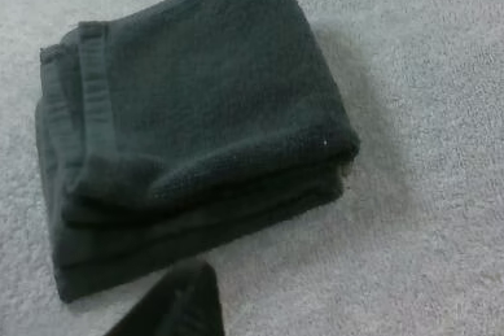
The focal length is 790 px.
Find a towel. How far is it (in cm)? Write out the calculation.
Pixel: (193, 126)
Opposite edges: (41, 175), (326, 64)
Size in pixels = sqrt((326 - 41)^2 + (175 - 64)^2) = 306 px
True size ≈ 13.6 cm
Distance from the camera = focal length * true size / size in pixels = 790 * 13.6 / 306 = 35.1 cm
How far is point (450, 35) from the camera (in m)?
0.391
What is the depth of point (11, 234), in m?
0.377
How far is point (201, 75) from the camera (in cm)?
35.8
